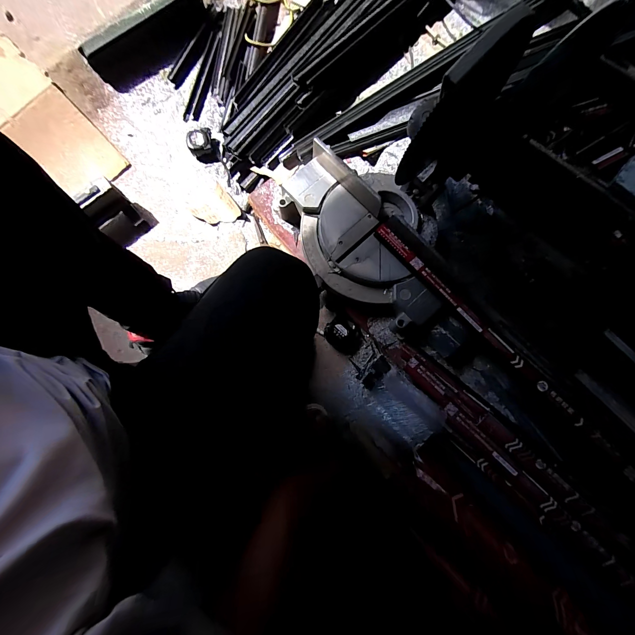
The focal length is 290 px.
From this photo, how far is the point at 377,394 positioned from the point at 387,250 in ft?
1.10

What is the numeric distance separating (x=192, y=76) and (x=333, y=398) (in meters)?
1.05

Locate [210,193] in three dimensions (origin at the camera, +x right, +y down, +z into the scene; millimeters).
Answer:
(-299, -348, 822)

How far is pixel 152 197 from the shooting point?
0.85 metres

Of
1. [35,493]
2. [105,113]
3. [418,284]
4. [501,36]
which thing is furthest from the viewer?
[105,113]

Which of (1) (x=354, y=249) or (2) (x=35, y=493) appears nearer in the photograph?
(2) (x=35, y=493)

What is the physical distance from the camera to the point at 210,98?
88.2 cm

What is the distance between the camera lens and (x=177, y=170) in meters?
0.85

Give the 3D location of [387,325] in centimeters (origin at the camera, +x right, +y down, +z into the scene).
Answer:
(17.3, 1.9, 73.1)

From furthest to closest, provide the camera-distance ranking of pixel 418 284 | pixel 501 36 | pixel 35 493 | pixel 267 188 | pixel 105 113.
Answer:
1. pixel 105 113
2. pixel 267 188
3. pixel 418 284
4. pixel 501 36
5. pixel 35 493

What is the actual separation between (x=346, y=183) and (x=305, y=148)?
0.17 meters

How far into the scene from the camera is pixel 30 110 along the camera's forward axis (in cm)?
86.6

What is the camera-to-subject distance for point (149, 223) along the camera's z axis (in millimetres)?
824

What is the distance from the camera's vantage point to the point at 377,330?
73.5cm

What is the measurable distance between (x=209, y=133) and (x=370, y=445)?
920mm

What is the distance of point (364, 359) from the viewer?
0.76 m

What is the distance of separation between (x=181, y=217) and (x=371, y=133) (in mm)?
581

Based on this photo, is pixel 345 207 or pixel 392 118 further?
pixel 392 118

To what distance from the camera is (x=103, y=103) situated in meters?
0.89

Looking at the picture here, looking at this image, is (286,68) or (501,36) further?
(286,68)

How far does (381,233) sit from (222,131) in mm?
553

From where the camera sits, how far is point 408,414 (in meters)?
0.62

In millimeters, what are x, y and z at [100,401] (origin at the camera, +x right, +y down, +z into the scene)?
(-250, 97, 338)
